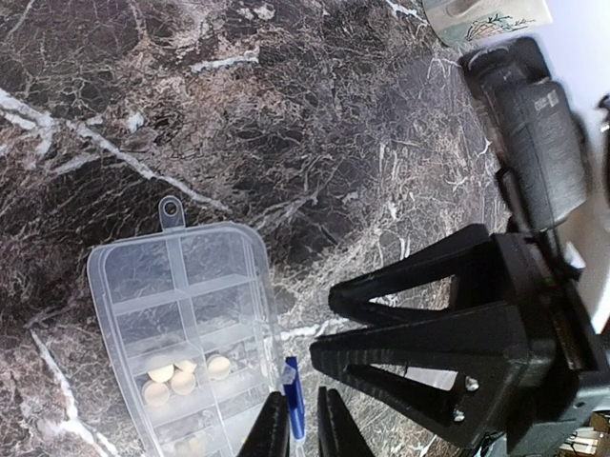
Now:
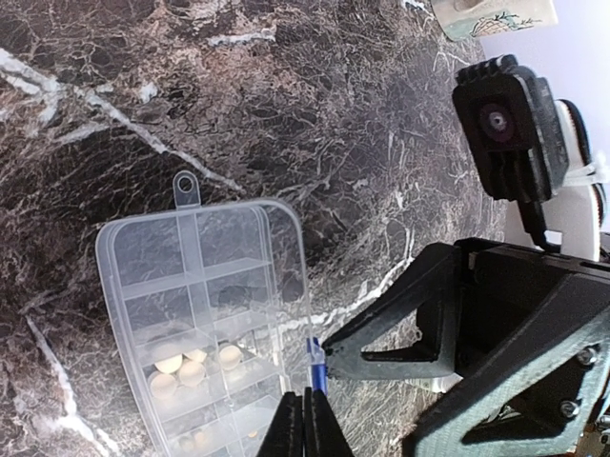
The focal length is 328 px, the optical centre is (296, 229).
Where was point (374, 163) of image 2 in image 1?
[364, 176]
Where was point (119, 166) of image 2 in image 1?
[111, 192]
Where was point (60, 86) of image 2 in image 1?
[54, 120]
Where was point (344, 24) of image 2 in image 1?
[330, 39]
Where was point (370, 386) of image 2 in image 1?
[367, 395]
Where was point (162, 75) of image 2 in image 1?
[148, 105]
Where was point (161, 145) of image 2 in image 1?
[149, 171]
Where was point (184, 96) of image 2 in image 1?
[169, 124]
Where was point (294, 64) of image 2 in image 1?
[278, 83]
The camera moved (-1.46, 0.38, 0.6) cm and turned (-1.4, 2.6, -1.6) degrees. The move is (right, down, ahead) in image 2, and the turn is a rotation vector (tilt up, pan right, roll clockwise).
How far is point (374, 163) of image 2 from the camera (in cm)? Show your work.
In image 1: (364, 176)
Lens distortion: small
Without the rotation = (364, 176) rotated by (1.4, -2.6, 1.6) degrees = (350, 170)
Shift in x = 350 − 374 = -24 px
Pixels from centre = 350 − 296 = 54 px
Depth = (focal length × move right − pixels from centre × move ahead) / shift = (328 × (-1.46) − 54 × 0.6) / (-24) = (-478.88 − 32.4) / (-24) = -511.28 / (-24) = 21.3 cm
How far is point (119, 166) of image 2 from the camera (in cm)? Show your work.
In image 1: (111, 192)
Lens distortion: too large to triangulate
Depth by eye ≈ 11.2 cm
